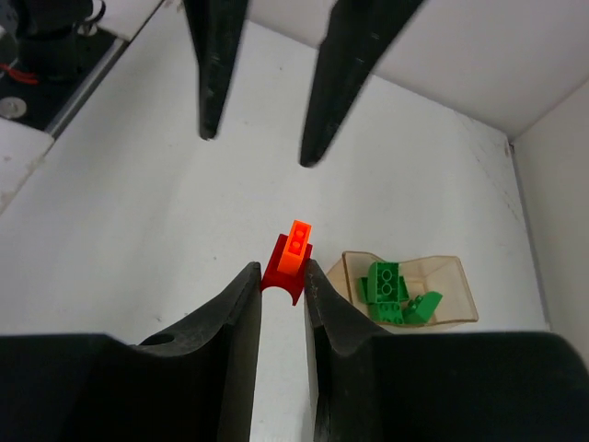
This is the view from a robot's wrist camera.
- Distance of the point at x=40, y=22 relative to the point at x=50, y=42?
A. 0.004 m B. 0.041 m C. 0.019 m D. 0.009 m
- B
- From the camera's point of view, is the point at x=399, y=213 or the point at x=21, y=99 farther away?
A. the point at x=21, y=99 B. the point at x=399, y=213
- B
- What's the depth to the point at x=42, y=79?
A. 0.683 m B. 1.649 m C. 0.440 m D. 1.061 m
- C
- Roughly how far is the point at x=21, y=99 from the point at x=399, y=213 in the actual scene?
A. 0.505 m B. 0.192 m C. 0.819 m D. 0.312 m
- A
- what is distance between the point at x=7, y=223 and the point at x=42, y=79
A. 0.196 m B. 0.092 m
- A
- What's the range from the camera to the point at x=98, y=157?
A. 1.570 m B. 0.423 m C. 3.026 m D. 0.815 m
- B
- Could you estimate how far the point at x=40, y=22 is from the camera?
A. 0.598 m B. 0.222 m C. 0.365 m
- C
